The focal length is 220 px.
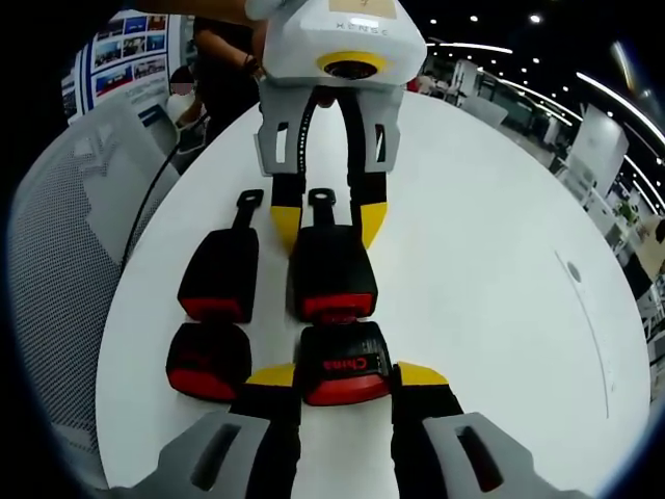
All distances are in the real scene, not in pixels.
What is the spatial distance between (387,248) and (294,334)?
4.25 inches

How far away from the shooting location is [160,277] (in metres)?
0.15

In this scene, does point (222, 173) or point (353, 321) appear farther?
point (222, 173)

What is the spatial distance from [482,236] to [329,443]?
0.827ft

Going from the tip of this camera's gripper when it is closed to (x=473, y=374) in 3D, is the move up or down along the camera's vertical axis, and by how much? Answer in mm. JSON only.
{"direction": "down", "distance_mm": 24}

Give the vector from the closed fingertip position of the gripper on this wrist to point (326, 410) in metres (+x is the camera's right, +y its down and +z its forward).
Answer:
(-0.012, 0.030, -0.016)

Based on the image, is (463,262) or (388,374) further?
(463,262)

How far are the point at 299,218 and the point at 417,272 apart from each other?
0.347 feet

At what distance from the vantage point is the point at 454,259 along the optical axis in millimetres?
193

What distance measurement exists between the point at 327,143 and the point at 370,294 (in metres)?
0.29

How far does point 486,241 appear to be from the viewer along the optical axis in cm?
21.5

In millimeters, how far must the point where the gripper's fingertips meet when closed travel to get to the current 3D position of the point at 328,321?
26

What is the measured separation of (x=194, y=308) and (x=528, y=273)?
0.33 m

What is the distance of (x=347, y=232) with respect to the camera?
0.17 meters

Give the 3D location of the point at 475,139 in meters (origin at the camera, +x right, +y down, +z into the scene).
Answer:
(0.419, -0.365, 0.516)

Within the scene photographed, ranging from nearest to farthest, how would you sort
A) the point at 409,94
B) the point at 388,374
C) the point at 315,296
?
the point at 388,374 < the point at 315,296 < the point at 409,94

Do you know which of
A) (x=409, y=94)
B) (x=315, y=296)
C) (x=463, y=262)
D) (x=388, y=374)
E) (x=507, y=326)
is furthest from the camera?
(x=409, y=94)

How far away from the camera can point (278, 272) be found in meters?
0.17

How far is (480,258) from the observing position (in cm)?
19.8

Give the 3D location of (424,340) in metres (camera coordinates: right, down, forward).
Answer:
(0.061, 0.059, 0.142)

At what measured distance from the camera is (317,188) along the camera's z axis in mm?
234

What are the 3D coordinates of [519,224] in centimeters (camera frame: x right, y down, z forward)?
(27.3, -5.2, 25.2)

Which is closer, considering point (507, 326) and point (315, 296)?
point (315, 296)

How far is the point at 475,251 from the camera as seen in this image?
203 millimetres

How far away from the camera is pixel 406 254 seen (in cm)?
19.2

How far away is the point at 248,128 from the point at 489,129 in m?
1.03

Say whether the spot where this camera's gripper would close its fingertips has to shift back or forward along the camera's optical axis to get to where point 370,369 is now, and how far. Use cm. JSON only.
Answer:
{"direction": "back", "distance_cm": 2.4}
